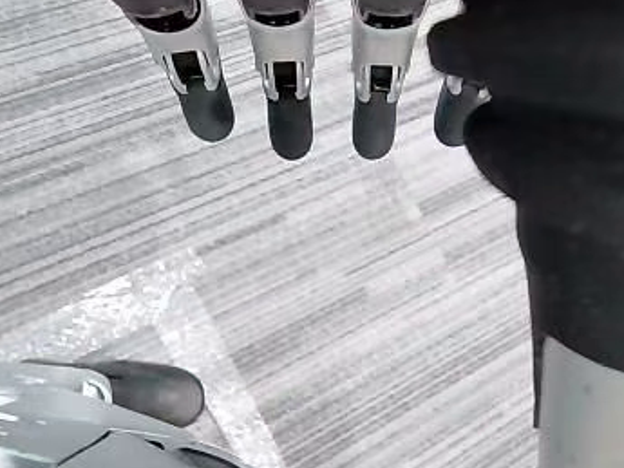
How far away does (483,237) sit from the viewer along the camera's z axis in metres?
0.656

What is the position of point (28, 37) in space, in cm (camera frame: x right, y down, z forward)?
(-28.3, -19.5, 58.9)

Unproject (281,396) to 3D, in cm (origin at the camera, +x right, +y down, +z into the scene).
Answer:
(-3.2, 17.1, 56.4)

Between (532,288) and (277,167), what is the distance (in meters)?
0.558

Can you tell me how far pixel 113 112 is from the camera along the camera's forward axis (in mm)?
592

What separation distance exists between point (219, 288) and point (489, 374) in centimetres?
32.7

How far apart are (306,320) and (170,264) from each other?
15.2cm

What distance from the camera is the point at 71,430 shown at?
21.9 cm

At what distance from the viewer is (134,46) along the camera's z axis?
612 mm

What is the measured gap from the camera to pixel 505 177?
0.205 feet

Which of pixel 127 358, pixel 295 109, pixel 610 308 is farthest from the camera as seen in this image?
pixel 127 358

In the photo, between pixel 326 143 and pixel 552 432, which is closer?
pixel 552 432

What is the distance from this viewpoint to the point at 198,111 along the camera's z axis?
18.7 centimetres

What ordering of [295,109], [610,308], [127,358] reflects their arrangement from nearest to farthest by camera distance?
[610,308]
[295,109]
[127,358]

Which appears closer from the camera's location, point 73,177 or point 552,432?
point 552,432

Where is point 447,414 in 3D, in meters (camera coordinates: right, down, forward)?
(0.154, 0.205, 0.599)

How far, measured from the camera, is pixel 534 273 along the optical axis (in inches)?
2.63

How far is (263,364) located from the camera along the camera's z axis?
0.567m

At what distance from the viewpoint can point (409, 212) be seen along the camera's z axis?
638mm

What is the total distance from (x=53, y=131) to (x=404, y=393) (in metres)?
0.454

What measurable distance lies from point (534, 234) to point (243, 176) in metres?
0.556

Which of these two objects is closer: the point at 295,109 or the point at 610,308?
the point at 610,308

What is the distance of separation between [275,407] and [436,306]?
0.709 feet
